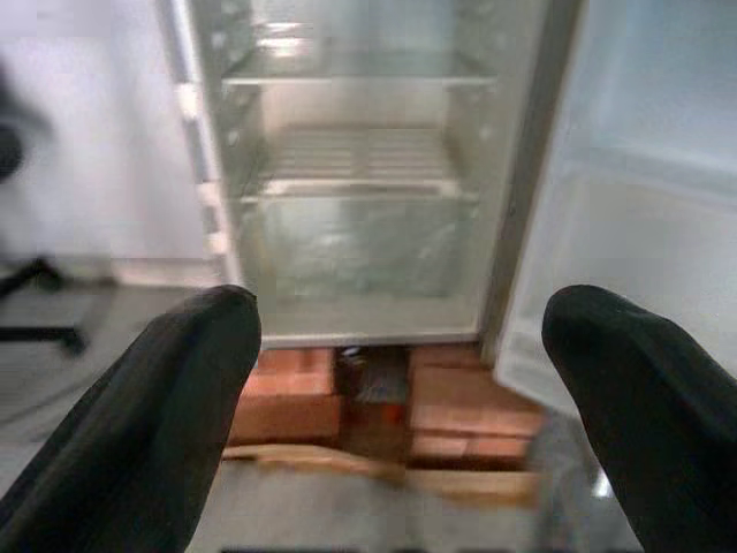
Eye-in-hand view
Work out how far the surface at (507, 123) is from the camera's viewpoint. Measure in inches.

roughly 24.8 in

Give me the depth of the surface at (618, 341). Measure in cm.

roughly 7.8 cm

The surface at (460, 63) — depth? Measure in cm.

roughly 82.7 cm

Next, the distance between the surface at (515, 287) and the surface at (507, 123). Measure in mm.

roughly 223 mm

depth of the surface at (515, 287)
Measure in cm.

roughly 59.7 cm

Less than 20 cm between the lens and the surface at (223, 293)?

yes

